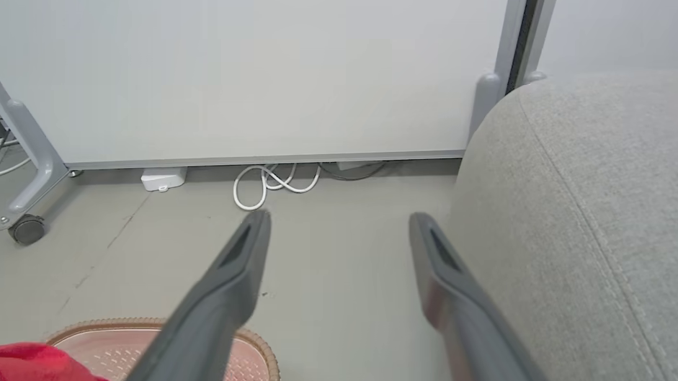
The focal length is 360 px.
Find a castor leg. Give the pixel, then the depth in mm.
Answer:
[29,227], 712 mm

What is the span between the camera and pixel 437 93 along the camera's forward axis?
2.166ft

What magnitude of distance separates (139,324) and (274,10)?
1.647 ft

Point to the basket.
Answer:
(158, 323)

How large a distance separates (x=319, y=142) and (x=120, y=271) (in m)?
0.46

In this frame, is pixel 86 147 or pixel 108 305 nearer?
pixel 108 305

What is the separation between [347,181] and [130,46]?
493mm

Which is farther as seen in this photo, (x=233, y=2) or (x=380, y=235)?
(x=380, y=235)

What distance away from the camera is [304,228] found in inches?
27.55

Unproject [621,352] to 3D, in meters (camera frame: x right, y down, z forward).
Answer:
(0.136, 0.078, 0.159)

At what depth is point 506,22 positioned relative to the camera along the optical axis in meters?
0.58

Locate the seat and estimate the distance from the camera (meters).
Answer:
(641, 235), 0.188 meters

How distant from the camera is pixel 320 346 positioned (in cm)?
50.8

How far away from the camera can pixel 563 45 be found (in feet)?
1.94

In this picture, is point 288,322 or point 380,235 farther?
point 380,235

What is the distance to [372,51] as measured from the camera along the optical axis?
61.8 cm

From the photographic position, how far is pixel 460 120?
2.274 feet

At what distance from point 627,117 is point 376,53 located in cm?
42.7

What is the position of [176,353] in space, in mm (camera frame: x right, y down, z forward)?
(-30, 30, 62)

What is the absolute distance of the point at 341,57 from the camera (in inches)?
24.71
